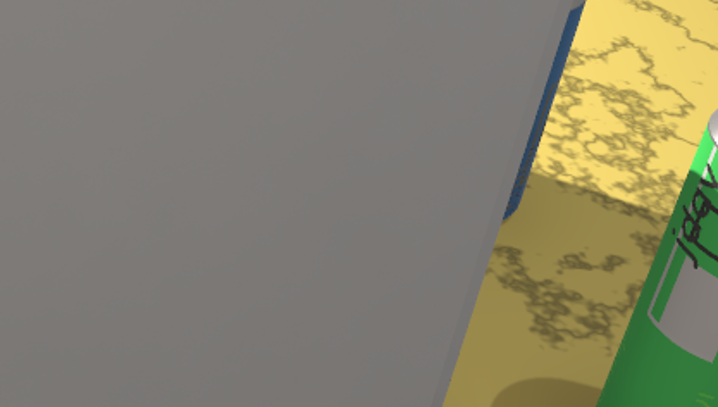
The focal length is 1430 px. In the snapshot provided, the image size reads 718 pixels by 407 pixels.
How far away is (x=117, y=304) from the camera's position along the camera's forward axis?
36.9 cm

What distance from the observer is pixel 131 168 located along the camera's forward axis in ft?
1.131

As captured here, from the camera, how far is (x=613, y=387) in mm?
490

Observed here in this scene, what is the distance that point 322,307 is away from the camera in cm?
40.1

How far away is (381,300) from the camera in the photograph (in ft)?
1.344

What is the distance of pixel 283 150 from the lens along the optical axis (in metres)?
0.361
